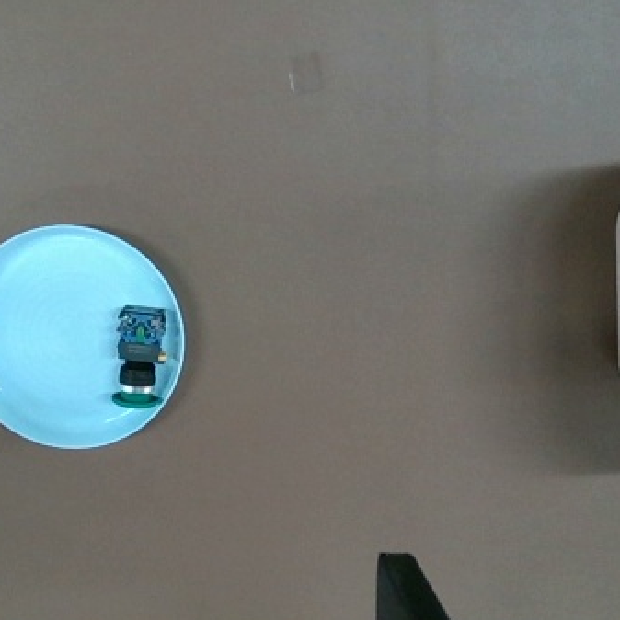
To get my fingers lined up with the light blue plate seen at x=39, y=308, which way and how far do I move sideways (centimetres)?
It's 13.5 cm to the left.

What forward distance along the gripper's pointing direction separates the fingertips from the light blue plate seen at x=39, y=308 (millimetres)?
Close to 421 mm.

